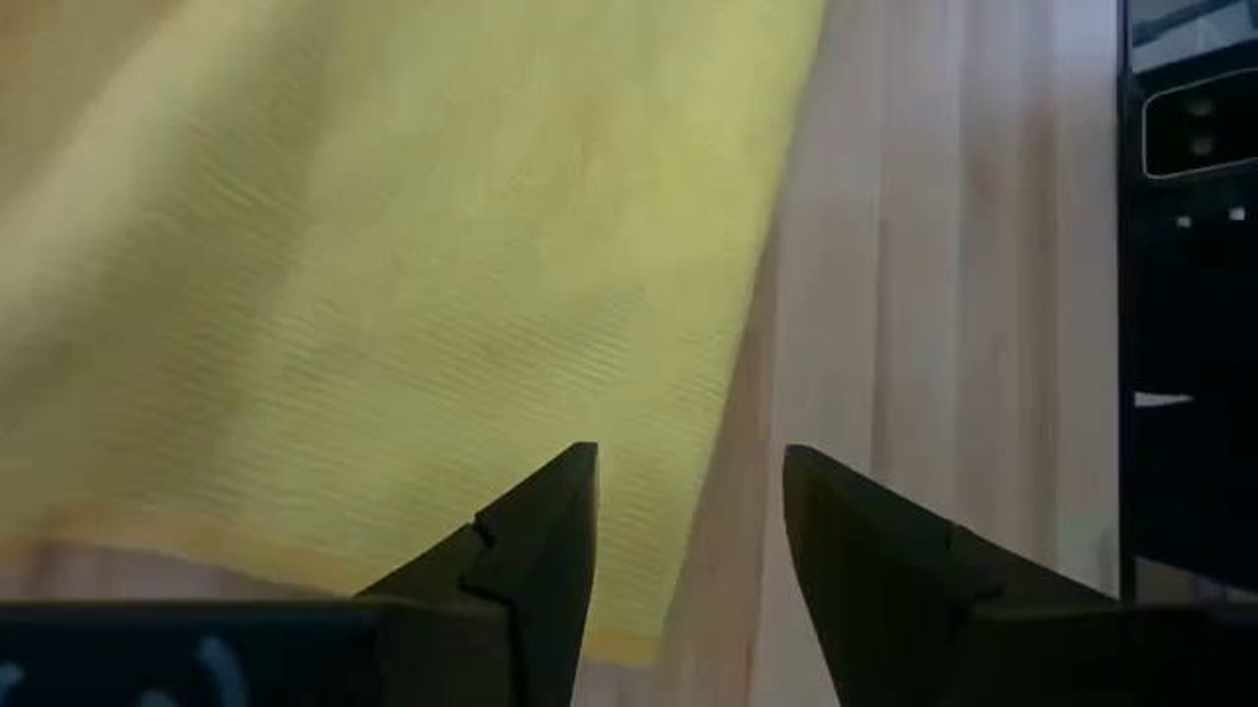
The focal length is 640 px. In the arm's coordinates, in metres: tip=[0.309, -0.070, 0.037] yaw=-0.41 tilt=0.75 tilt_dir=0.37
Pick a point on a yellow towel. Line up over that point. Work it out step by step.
Yellow towel: at (386, 215)
Spot straight below the gripper: (595, 467)
Gap right in the image: about -0.047 m
Gap up in the image: about 0.045 m
Image right, in the arm's axes = (cos(yaw), sin(yaw)) = (cos(-0.41), sin(-0.41)) = (0.917, -0.399)
Image up, in the arm's axes = (-sin(yaw), cos(yaw)) = (0.399, 0.917)
Move = gap right * image right + gap up * image up = -0.047 * (0.917, -0.399) + 0.045 * (0.399, 0.917) = (-0.025, 0.060) m
Target = tip + move = (0.309, -0.070) + (-0.025, 0.060) = (0.284, -0.010) m
Length of the move = sqrt((-0.025)^2 + 0.060^2) = 0.065 m
Lined up before the move (within 0.02 m)? 0.065 >= 0.02, so no
